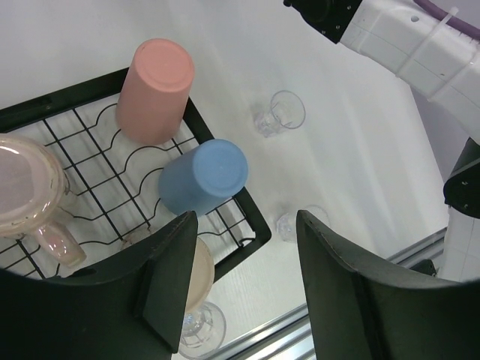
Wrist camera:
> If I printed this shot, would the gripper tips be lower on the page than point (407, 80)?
Yes.
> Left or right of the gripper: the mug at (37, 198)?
Left, as far as I can tell.
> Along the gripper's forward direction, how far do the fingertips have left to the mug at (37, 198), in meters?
About 0.058 m.
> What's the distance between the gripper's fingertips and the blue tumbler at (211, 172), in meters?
roughly 0.146 m
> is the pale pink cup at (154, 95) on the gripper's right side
no
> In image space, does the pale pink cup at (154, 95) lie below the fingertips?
No.
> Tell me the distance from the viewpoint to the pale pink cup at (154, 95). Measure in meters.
Looks like 0.295 m.
